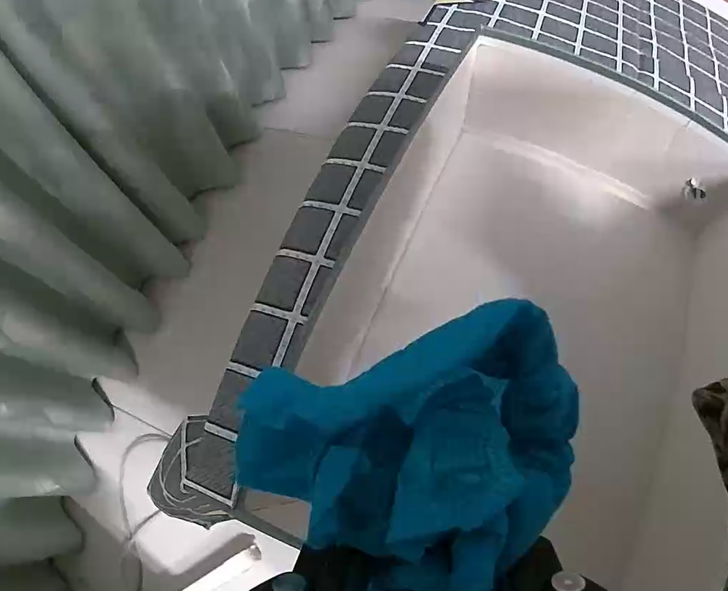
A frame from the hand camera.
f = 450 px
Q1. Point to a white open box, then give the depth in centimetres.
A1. (581, 220), 27.7cm

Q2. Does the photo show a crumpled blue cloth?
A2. Yep.

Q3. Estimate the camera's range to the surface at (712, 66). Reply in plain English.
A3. The range from the camera to the surface at (712, 66) is 35.4cm.

